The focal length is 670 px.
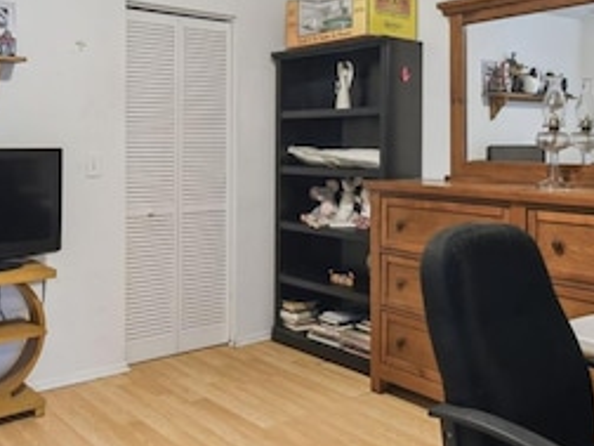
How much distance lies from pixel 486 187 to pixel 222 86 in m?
1.79

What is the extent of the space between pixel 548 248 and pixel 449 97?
1.15 meters

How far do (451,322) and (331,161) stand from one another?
8.47ft

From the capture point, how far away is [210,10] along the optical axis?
3933mm

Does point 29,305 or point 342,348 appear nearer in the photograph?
point 29,305

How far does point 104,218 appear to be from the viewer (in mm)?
3604

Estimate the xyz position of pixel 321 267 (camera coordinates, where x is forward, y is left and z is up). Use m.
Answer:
(4.47, -0.15, -0.27)

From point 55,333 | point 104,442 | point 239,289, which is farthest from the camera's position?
point 239,289

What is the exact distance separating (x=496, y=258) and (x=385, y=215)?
184cm

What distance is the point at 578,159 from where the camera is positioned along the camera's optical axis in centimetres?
319

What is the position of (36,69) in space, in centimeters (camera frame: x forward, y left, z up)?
(326, 133, 78)

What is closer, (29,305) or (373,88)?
(29,305)

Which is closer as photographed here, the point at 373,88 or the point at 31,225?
the point at 31,225

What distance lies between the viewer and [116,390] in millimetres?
3499

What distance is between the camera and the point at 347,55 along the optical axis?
409cm

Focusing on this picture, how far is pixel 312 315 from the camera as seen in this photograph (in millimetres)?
4293

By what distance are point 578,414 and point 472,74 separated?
2208 mm

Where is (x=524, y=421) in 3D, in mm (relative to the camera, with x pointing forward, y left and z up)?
(1567, -487, -420)

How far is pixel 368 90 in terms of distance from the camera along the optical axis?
405cm

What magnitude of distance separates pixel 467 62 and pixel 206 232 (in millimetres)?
1817

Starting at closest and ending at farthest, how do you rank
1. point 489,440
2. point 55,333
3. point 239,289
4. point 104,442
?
1. point 489,440
2. point 104,442
3. point 55,333
4. point 239,289

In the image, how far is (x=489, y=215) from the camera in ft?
9.77

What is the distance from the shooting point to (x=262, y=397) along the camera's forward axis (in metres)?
3.46
